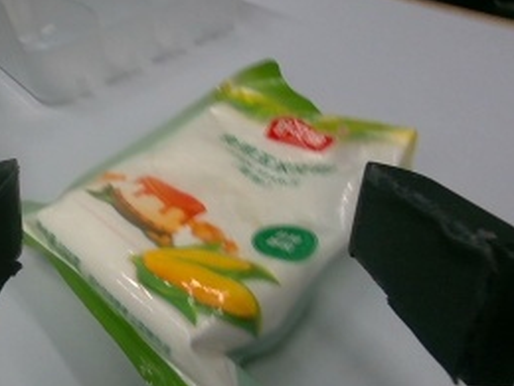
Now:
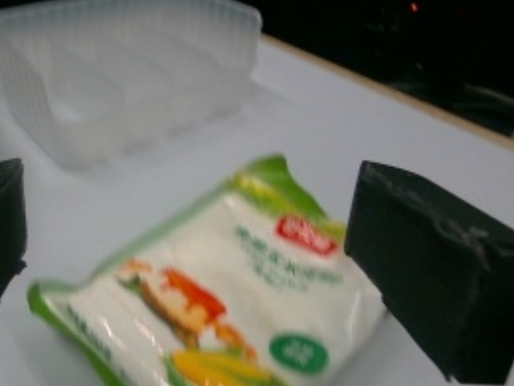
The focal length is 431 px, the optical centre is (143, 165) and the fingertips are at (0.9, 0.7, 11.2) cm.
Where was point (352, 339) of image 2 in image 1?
[345, 223]
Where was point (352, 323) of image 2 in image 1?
[345, 209]
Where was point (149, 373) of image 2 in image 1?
[117, 274]
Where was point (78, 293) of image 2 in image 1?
[47, 209]
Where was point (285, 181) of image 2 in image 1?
[278, 86]
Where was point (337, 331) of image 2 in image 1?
[328, 218]
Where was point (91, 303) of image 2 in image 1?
[60, 216]
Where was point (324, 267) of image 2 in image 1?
[318, 161]
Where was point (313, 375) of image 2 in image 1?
[300, 261]
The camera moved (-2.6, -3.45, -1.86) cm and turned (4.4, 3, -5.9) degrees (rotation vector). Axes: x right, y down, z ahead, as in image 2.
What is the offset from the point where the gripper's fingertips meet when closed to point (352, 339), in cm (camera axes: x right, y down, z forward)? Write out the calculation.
In image 1: (345, 223)
Lens distortion: small
With the camera's turn undone = (345, 223) rotated by (-4.4, -3, 5.9) degrees = (312, 275)
Parallax in y = 275 - 339 = -64 px
Pixels from centre = 275 - 165 = 110 px
Depth = (focal length × move down - pixels from centre × move ahead) / parallax = (431 × (-3.45) - 110 × (-1.86)) / (-64) = (-1486.95 - (-204.6)) / (-64) = -1282.35 / (-64) = 20.0 cm
Right of the camera = (x - centre x) × depth / focal length = (352 - 143) × 20.0 / 431 = 9.7 cm
Down from the camera = (y - centre y) × depth / focal length = (339 - 165) × 20.0 / 431 = 8.1 cm
From the fingertips = (right, down, depth) - fingertips = (9.7, 8.1, 20.0) - (0.9, 0.7, 11.2) = (8.8, 7.4, 8.8) cm
Is that point where the fingertips would close? no
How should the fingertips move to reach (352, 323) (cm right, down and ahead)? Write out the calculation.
In image 1: (345, 209)
Lens distortion: small
With the camera's turn undone = (345, 209) rotated by (-4.4, -3, 5.9) degrees = (313, 261)
Parallax in y = 261 - 323 = -62 px
Pixels from centre = 261 - 165 = 96 px
Depth = (focal length × move down - pixels from centre × move ahead) / parallax = (431 × (-3.45) - 96 × (-1.86)) / (-62) = (-1486.95 - (-178.56)) / (-62) = -1308.39 / (-62) = 21.1 cm
Right of the camera = (x - centre x) × depth / focal length = (352 - 143) × 21.1 / 431 = 10.2 cm
Down from the camera = (y - centre y) × depth / focal length = (323 - 165) × 21.1 / 431 = 7.7 cm
From the fingertips = (right, down, depth) - fingertips = (10.2, 7.7, 21.1) - (0.9, 0.7, 11.2) = (9.3, 7.0, 9.9) cm
Is that point where the fingertips would close? no
